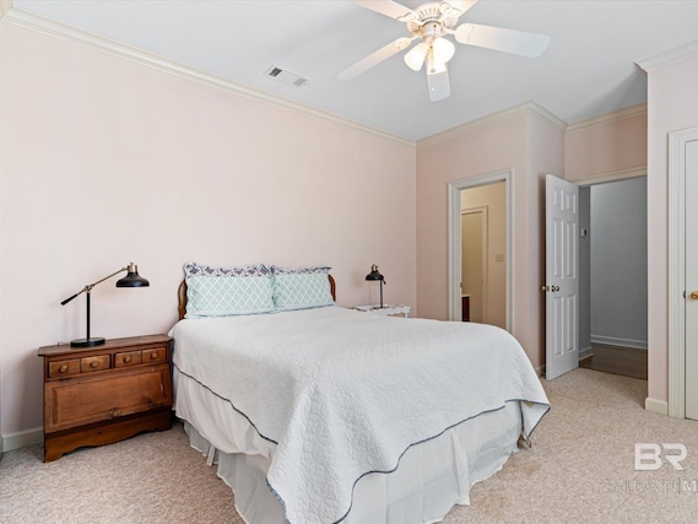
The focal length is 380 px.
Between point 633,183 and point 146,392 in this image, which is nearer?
point 146,392

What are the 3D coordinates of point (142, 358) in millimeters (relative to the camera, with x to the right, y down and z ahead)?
(-1376, 650, 2605)

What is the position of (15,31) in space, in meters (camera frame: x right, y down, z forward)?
(-2.11, -1.46, 2.50)

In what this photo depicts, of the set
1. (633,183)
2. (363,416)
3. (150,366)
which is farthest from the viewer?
(633,183)

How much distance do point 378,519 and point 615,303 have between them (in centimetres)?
529

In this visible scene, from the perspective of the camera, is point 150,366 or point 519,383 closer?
point 519,383

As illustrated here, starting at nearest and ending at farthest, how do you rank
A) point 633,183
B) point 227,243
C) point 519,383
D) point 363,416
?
point 363,416 < point 519,383 < point 227,243 < point 633,183

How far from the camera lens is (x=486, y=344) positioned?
2.12m

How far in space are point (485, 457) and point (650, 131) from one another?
9.20ft

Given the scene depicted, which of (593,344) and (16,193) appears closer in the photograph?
(16,193)

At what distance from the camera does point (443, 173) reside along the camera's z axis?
458 cm

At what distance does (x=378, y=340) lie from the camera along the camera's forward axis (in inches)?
80.3

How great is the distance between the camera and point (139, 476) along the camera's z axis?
211cm

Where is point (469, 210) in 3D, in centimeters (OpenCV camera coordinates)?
(194, -83, 603)

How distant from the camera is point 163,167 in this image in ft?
9.99

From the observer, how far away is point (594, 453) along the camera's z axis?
2221 millimetres

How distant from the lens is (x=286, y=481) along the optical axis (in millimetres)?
1321

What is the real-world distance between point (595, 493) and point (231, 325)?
2.27m

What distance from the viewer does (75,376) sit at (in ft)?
7.76

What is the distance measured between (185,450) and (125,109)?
243 centimetres

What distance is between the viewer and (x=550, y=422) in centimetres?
268

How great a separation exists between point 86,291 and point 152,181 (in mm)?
944

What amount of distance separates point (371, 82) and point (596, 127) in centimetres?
253
